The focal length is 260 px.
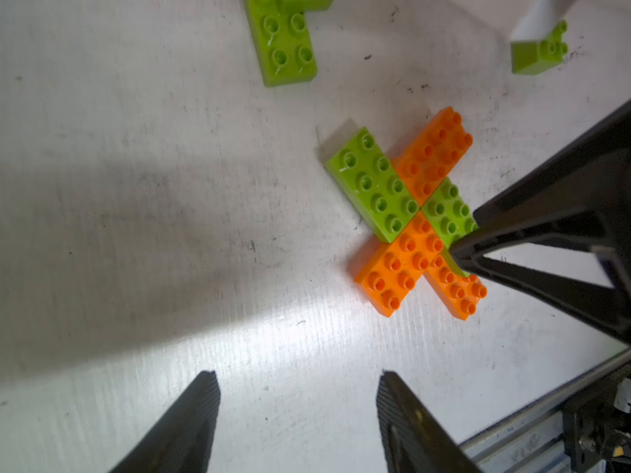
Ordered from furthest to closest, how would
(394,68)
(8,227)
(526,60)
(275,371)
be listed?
(526,60), (394,68), (275,371), (8,227)

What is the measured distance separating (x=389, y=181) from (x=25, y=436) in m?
0.225

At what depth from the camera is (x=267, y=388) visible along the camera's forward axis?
162 mm

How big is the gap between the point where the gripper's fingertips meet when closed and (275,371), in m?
0.077

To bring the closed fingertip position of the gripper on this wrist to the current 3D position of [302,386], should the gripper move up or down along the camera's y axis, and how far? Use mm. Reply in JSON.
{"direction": "down", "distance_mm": 41}

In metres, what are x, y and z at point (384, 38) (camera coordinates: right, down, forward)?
(0.047, -0.128, 0.186)

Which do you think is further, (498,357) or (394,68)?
(498,357)

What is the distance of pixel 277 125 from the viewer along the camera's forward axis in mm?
158

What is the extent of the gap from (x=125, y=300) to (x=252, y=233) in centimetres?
7.3

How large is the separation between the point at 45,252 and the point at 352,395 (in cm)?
19.5

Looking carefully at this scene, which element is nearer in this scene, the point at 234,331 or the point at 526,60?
the point at 234,331

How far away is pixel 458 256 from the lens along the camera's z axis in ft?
0.512

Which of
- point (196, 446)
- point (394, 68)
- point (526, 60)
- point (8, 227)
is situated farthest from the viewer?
point (526, 60)

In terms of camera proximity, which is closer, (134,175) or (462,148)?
(134,175)

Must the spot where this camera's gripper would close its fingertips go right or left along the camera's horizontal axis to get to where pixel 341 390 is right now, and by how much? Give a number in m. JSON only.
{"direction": "right", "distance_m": 0.023}

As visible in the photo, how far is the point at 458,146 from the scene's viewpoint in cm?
19.0

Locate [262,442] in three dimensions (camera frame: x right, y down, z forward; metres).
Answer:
(-0.034, 0.120, 0.162)

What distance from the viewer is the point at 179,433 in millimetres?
65

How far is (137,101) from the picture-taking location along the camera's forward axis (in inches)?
5.07

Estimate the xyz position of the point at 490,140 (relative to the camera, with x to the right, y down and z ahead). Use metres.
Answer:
(0.144, -0.074, 0.230)

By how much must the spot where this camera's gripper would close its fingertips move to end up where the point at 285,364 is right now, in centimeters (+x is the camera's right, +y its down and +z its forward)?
(-1.3, 2.6, 7.1)

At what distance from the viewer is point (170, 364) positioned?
0.458 feet

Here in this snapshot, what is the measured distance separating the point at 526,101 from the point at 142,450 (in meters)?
0.332

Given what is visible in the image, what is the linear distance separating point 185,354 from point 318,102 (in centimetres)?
16.1

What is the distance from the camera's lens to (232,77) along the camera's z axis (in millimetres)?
147

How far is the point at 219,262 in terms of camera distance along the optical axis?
0.485 ft

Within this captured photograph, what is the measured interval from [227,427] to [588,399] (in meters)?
0.356
